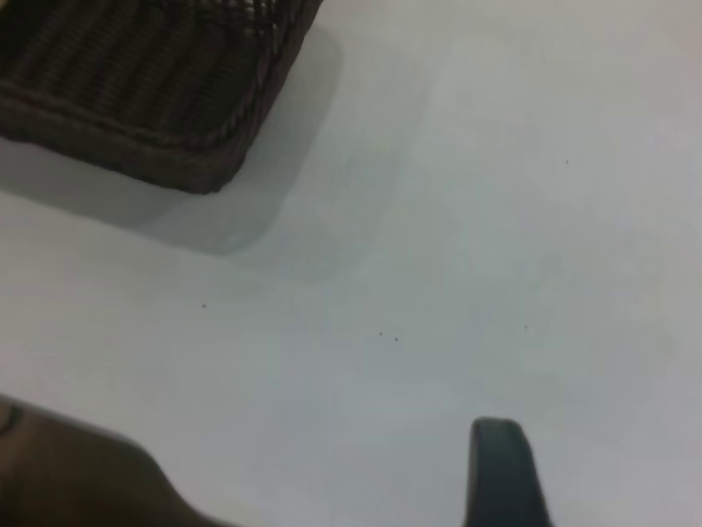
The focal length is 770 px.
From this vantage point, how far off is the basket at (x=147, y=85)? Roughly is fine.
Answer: 522 mm
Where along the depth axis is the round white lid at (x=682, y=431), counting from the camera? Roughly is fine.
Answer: no round white lid in this image
